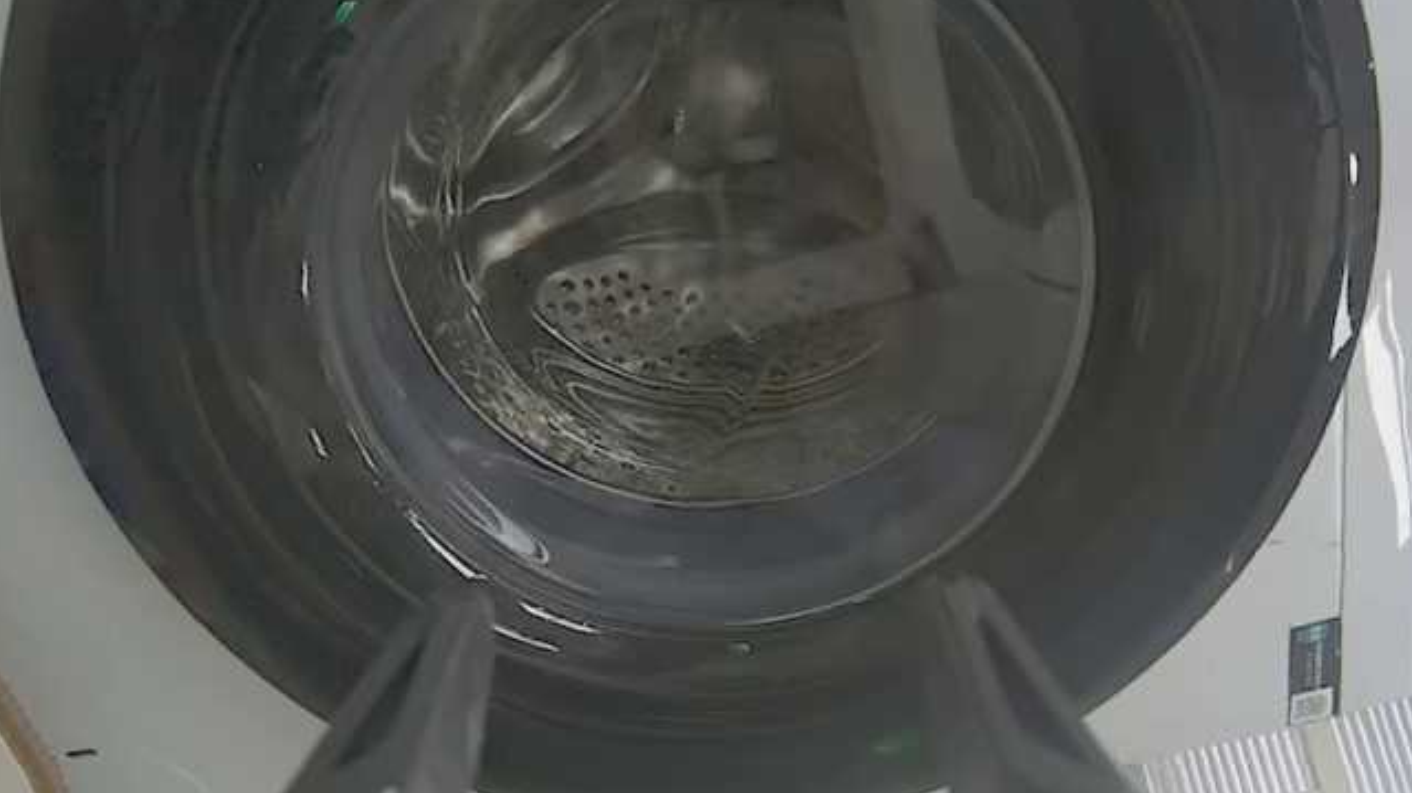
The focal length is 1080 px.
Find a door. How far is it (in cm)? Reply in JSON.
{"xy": [188, 328], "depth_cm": 40.7}
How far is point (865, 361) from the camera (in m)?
0.476
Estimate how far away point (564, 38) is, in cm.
40.5
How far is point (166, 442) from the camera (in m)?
0.424
